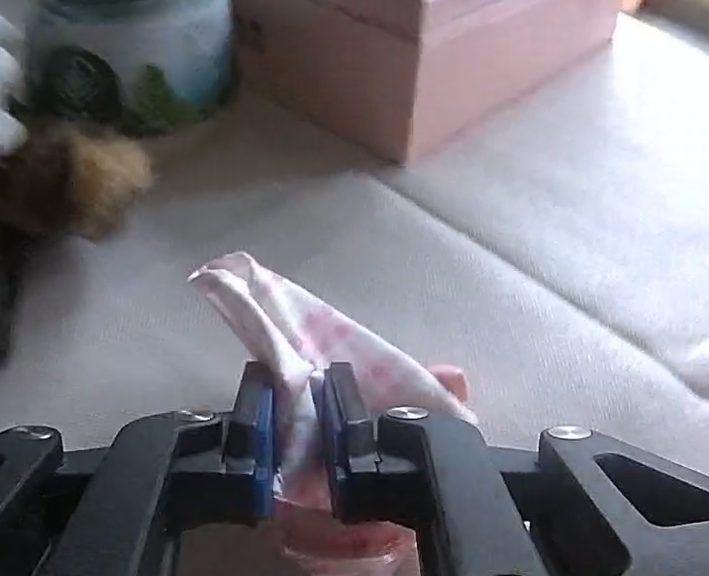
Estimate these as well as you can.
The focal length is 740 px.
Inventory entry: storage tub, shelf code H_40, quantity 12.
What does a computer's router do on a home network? It passes data between the devices on the home network and the internet.
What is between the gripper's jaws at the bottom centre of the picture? A white cloth with pink spots
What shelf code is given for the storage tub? The shelf code is H_40.
How much farther away does pixel (604, 402) sit than pixel (250, 432)? 0.092 m
nearer the camera? pixel (95, 383) or the pink box at (429, 14) pixel (95, 383)
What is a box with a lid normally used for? It is normally used for storing things and keeping them together.
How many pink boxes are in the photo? There is one pink box.
